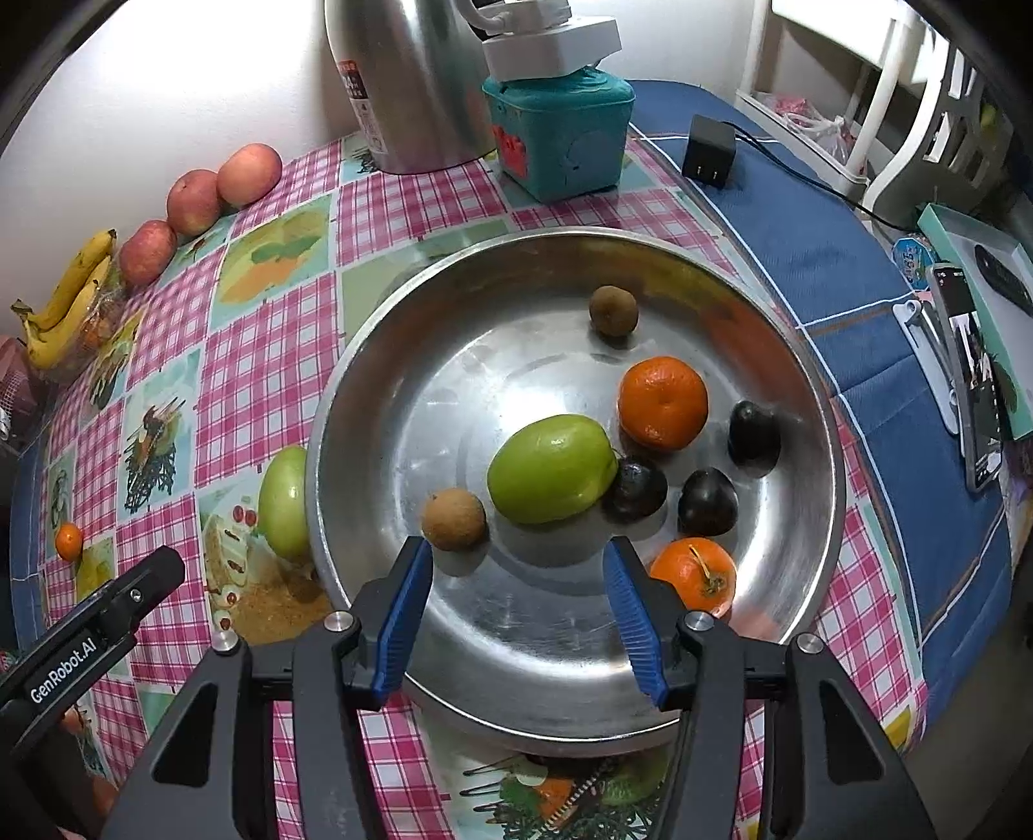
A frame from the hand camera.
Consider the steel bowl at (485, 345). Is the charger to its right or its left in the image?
right
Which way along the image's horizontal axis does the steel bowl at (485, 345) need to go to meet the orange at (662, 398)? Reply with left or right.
right
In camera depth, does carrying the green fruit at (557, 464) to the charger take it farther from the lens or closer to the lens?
farther
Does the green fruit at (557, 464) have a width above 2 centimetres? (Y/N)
Y
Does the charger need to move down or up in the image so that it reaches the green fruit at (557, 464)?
down
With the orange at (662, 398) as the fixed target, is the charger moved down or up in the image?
down
